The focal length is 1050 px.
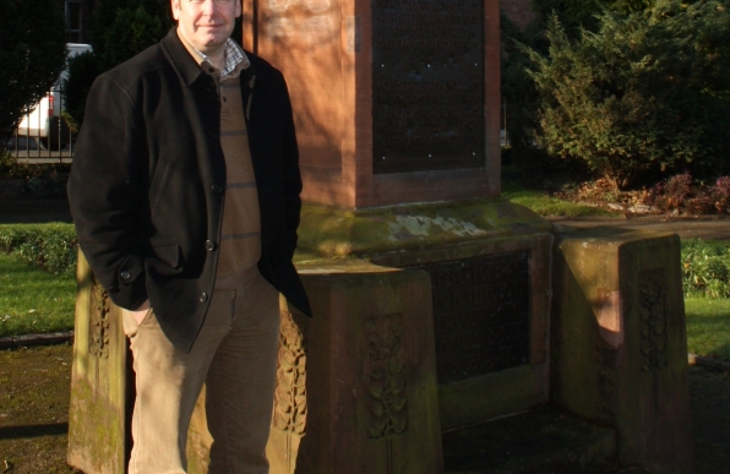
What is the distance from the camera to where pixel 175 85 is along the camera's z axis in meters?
3.06

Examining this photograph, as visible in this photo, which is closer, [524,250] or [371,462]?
[371,462]

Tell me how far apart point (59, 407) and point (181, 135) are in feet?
9.95

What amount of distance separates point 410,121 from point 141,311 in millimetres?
1957

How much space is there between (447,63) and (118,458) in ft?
7.40

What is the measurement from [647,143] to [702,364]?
1075 centimetres

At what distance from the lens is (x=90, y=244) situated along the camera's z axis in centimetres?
295

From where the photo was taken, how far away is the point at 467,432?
4.53 meters

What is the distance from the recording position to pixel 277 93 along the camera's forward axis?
3.33 m

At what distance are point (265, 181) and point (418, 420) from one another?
119 centimetres

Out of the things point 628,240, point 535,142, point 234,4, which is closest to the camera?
point 234,4

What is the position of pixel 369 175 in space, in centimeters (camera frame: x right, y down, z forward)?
(2, -26, 449)

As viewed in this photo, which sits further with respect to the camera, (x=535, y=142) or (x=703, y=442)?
(x=535, y=142)

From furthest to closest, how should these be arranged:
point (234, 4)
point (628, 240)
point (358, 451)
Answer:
1. point (628, 240)
2. point (358, 451)
3. point (234, 4)

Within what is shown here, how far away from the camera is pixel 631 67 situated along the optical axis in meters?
16.5

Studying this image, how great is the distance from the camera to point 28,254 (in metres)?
9.59

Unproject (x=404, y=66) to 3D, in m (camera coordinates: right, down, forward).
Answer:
(0.17, -0.75, 4.59)

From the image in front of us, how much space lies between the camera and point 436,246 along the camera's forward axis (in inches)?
177

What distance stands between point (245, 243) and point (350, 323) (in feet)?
2.28

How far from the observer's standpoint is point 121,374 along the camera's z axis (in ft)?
14.5

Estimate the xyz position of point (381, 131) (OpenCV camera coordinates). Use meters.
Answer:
(0.07, -0.46, 4.55)

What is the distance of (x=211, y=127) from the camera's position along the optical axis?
121 inches
